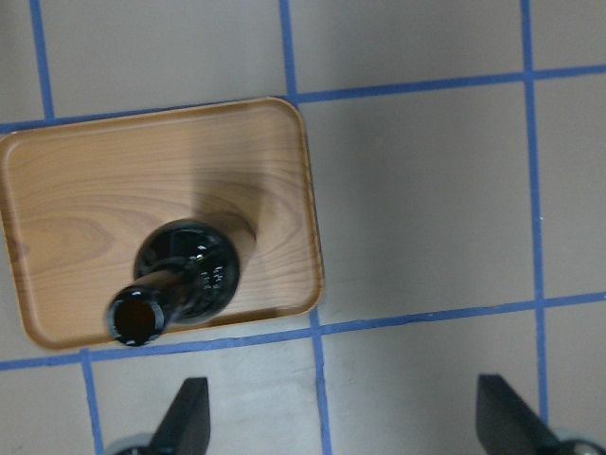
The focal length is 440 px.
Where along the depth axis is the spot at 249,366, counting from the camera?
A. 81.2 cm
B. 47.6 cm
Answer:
B
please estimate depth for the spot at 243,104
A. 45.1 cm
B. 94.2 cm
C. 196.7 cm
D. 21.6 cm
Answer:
A
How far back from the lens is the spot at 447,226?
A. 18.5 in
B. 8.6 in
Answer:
A
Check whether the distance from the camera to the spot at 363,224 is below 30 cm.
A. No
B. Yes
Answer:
A
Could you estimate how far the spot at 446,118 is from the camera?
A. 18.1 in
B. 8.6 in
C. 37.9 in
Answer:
A
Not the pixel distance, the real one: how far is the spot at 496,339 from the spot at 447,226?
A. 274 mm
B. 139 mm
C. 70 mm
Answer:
B
